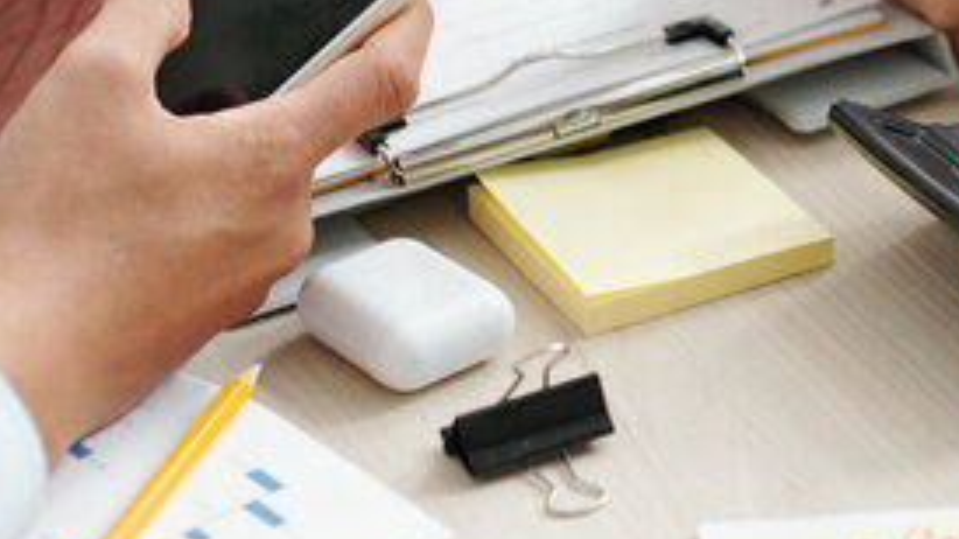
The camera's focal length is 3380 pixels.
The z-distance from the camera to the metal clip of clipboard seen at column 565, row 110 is 1.041 m.
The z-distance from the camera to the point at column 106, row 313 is 0.914 m.
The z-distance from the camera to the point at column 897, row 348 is 0.969 m.
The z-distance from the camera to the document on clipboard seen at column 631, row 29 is 1.084 m.
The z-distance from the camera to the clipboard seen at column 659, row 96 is 1.055 m.
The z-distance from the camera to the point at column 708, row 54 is 1.063 m.
